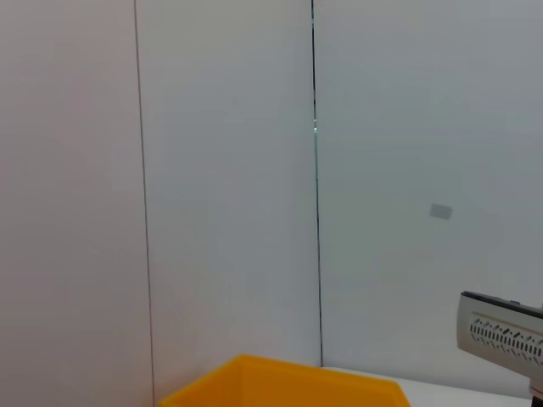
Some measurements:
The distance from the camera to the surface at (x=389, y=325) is 82.7 cm.
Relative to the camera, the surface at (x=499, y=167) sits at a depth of 74.3 cm.
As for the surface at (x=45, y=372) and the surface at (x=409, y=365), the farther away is the surface at (x=409, y=365).
